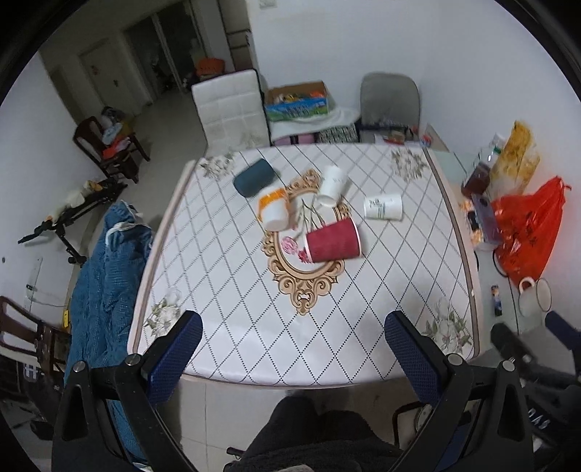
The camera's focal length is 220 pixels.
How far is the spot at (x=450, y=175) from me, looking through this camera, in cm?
60 cm
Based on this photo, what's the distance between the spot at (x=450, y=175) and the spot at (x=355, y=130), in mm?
730 mm
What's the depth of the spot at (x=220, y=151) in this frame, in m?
1.24 m
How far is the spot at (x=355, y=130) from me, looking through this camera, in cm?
115 cm
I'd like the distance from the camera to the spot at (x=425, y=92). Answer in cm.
94 cm
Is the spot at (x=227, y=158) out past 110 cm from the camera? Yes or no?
no
